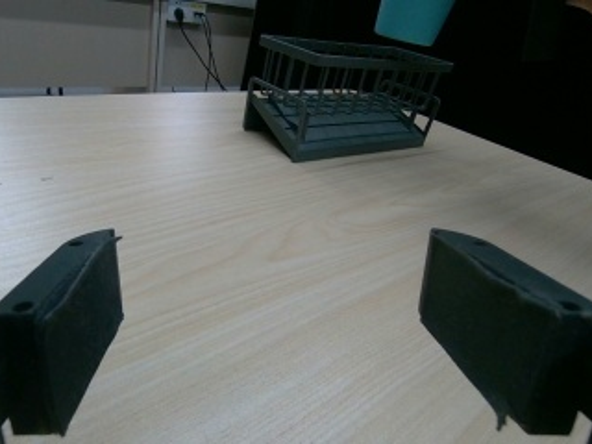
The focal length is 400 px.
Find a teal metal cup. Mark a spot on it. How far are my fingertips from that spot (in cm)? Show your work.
Where the fingertips would meet: at (273, 248), depth ≈ 11.4 cm
Teal metal cup: at (411, 19), depth ≈ 37.9 cm
Ahead = object depth - fingertip depth = 37.9 - 11.4 = 26.5 cm
Right of the fingertips ≈ 15.4 cm
Down from the fingertips ≈ -20.0 cm
Straight-line distance = √(ahead² + right² + down²) = √(26.5² + 15.4² + (-20.0)²) = 36.6 cm
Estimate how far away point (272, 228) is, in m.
0.302
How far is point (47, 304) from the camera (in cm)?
6.6
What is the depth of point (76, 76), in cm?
157.7
